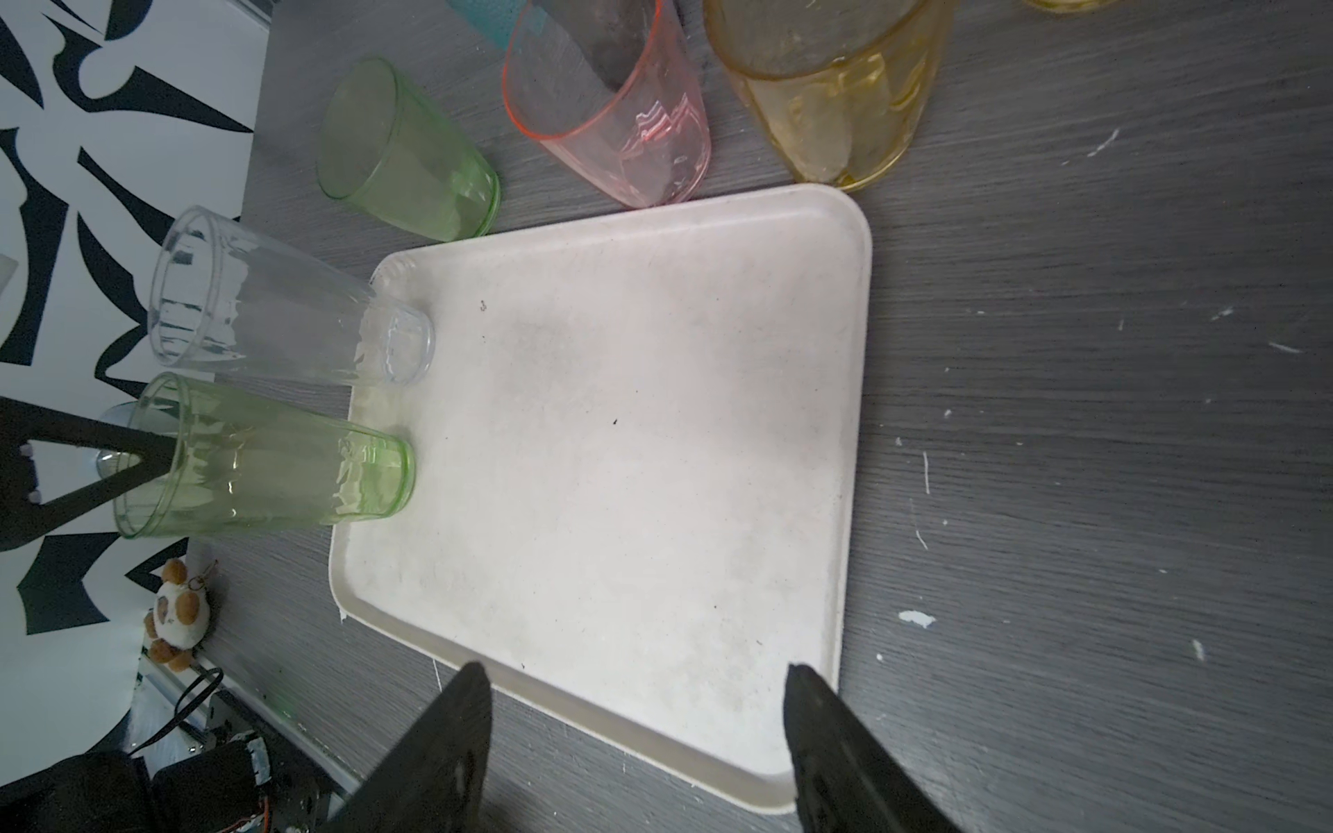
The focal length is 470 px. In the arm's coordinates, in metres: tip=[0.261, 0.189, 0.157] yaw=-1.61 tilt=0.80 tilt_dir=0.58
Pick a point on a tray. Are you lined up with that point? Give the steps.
Tray: pixel (613, 548)
Going straight down, the gripper lands at: (806, 584)
Error right in the picture: about -0.104 m
Error up in the picture: about 0.010 m
Picture right, in the arm's axes = (cos(yaw), sin(yaw)) = (cos(-1.61), sin(-1.61)) = (-0.039, -0.999)
Picture up, in the arm's axes = (-sin(yaw), cos(yaw)) = (0.999, -0.039)
Move = error right * picture right + error up * picture up = -0.104 * (-0.039, -0.999) + 0.010 * (0.999, -0.039) = (0.014, 0.104) m
New position = tip + move = (0.261, 0.189) + (0.014, 0.104) = (0.275, 0.293) m
Distance to move = sqrt(0.014^2 + 0.104^2) = 0.105 m
Lined up (within 0.02 m)? 0.105 >= 0.02, so no
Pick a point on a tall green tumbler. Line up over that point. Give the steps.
Tall green tumbler: pixel (400, 163)
Going straight down, the gripper lands at: (806, 584)
Error right in the picture: about -0.198 m
Error up in the picture: about 0.212 m
Picture right, in the arm's axes = (cos(yaw), sin(yaw)) = (cos(-1.61), sin(-1.61)) = (-0.039, -0.999)
Picture up, in the arm's axes = (-sin(yaw), cos(yaw)) = (0.999, -0.039)
Move = error right * picture right + error up * picture up = -0.198 * (-0.039, -0.999) + 0.212 * (0.999, -0.039) = (0.220, 0.190) m
New position = tip + move = (0.261, 0.189) + (0.220, 0.190) = (0.481, 0.379) m
Distance to move = sqrt(0.220^2 + 0.190^2) = 0.291 m
Already lined up (within 0.02 m)? 0.291 >= 0.02, so no
